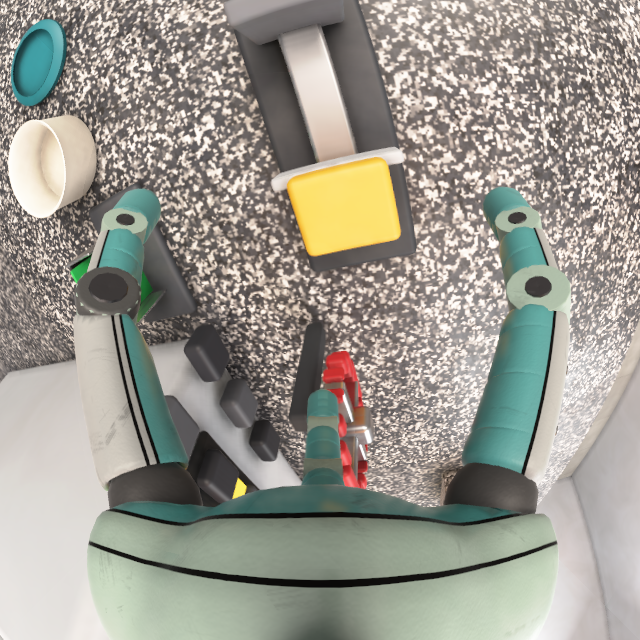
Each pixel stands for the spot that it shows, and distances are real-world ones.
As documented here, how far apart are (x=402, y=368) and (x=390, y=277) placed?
0.448 ft

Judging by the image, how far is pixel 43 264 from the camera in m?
0.354

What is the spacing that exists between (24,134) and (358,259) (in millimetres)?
411

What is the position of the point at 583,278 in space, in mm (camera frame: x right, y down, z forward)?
(329, -52, 298)

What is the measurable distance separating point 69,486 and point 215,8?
482 millimetres

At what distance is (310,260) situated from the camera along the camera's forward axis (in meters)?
0.312

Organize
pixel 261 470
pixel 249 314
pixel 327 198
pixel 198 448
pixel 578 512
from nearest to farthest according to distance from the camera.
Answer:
1. pixel 327 198
2. pixel 198 448
3. pixel 249 314
4. pixel 261 470
5. pixel 578 512

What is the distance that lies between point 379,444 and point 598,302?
1.368 feet

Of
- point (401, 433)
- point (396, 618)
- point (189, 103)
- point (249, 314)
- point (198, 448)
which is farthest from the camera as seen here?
point (401, 433)

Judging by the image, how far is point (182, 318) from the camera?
0.388 metres

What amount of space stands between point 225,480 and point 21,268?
1.581 feet

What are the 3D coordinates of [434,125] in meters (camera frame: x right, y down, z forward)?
(0.102, -0.174, 0.234)

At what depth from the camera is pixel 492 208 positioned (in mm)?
98

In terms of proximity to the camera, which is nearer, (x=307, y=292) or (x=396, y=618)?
(x=396, y=618)

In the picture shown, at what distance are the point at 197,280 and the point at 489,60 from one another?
386 mm

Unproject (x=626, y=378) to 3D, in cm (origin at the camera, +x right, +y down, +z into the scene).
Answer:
(220.2, 42.0, 149.1)

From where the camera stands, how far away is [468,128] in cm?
23.0

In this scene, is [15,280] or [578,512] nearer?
[15,280]

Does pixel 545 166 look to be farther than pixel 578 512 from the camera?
No

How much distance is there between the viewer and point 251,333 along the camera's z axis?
392 mm

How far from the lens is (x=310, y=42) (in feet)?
0.588

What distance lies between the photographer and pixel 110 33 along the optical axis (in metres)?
0.179

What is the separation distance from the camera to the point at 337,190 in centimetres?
19.6
